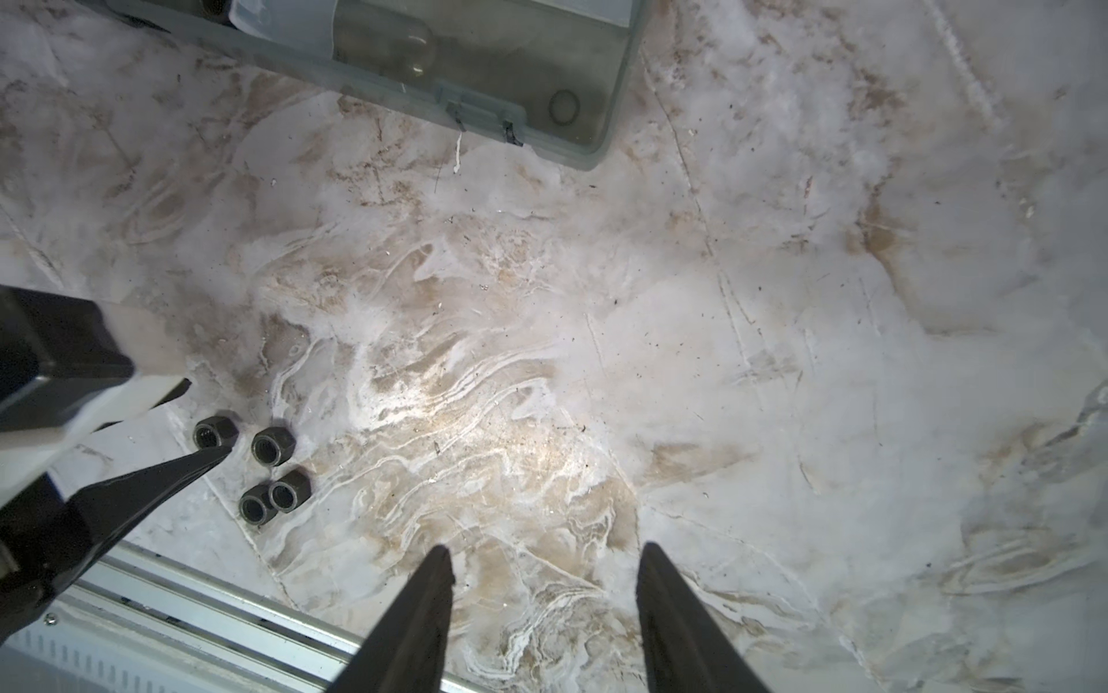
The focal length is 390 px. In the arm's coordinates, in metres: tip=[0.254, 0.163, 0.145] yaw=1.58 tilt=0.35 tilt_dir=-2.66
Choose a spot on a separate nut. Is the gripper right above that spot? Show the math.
Separate nut: at (217, 431)
Going straight down, the gripper lands at: (578, 400)
Gap right in the image ≈ -0.224 m
Gap up in the image ≈ -0.024 m
Image right, in the arm's axes = (cos(yaw), sin(yaw)) = (cos(1.58), sin(1.58)) = (-0.009, 1.000)
Image up, in the arm's axes = (-sin(yaw), cos(yaw)) = (-1.000, -0.009)
Move = gap right × image right + gap up × image up = -0.224 × (-0.009, 1.000) + (-0.024) × (-1.000, -0.009) = (0.026, -0.224) m
Goal = tip + move = (0.254, 0.163) + (0.026, -0.224) = (0.280, -0.061) m
Length of the move = √(0.026² + (-0.224)²) = 0.226 m
Lined up (within 0.02 m)? 0.226 ≥ 0.02, so no
